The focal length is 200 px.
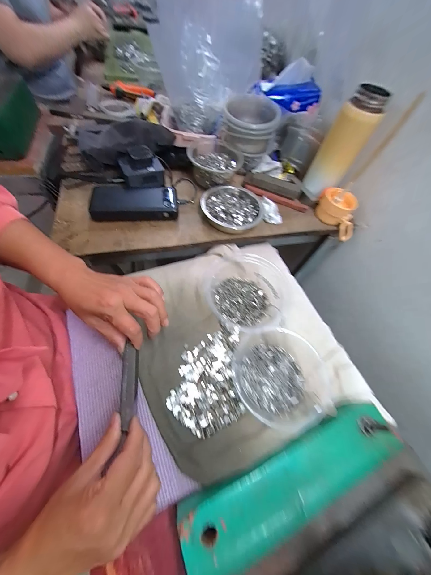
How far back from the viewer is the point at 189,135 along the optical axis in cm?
46.6

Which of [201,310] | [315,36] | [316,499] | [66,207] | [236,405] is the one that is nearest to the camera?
[316,499]

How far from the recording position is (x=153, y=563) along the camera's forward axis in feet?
0.668

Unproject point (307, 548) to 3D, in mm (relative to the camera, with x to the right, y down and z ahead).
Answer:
(79, 225, 175)

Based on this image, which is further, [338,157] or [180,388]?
[338,157]

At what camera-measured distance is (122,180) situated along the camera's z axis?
405 mm

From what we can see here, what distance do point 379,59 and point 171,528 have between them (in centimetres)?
71.3

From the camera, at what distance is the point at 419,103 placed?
0.917 ft

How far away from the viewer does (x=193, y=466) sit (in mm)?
228

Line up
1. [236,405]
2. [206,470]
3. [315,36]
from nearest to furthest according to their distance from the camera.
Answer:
[206,470] < [236,405] < [315,36]

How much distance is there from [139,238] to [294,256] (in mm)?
465

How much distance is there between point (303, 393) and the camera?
0.277m

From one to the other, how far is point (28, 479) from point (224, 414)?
240 mm

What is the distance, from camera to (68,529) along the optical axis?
0.506ft

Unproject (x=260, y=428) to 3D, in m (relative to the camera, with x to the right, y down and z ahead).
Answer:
(0.055, 0.174, 0.250)

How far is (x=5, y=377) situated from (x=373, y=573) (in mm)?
344

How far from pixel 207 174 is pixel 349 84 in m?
0.308

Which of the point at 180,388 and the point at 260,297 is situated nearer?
the point at 180,388

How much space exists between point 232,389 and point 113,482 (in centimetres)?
15.5

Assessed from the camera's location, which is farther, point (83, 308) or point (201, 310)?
point (201, 310)

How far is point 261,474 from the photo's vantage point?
0.210m

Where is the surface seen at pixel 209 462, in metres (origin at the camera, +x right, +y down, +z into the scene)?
(-0.007, 0.197, 0.230)

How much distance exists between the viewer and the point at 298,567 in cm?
16.7
